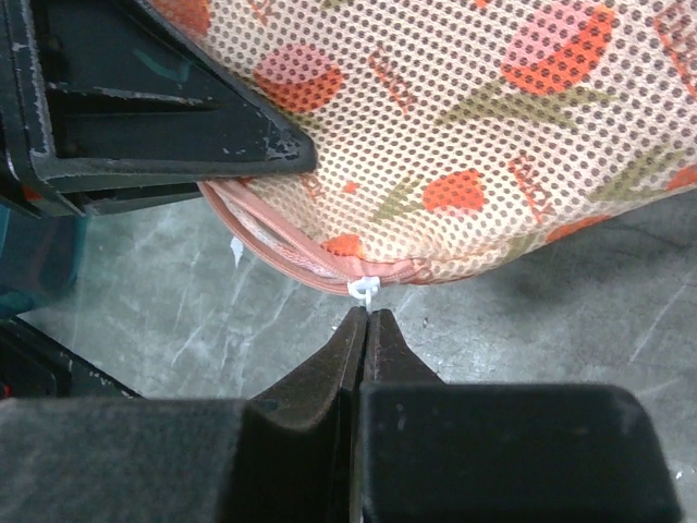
**Question:** Point (134, 203) — depth? A rough figure will do. Don't use digits.
**Answer:** eighteen centimetres

**Question:** Point (1, 287) — depth? A rough figure will do. Don't use digits.
**Answer:** thirty-one centimetres

**Question:** Point (43, 444) — depth? A rough figure will do. Don't use digits.
**Answer:** three centimetres

**Question:** Point (369, 286) — depth? A rough figure will do. Don't use digits.
**Answer:** fifteen centimetres

**Question:** Point (337, 183) — depth? A rough figure will do. Don't use digits.
**Answer:** sixteen centimetres

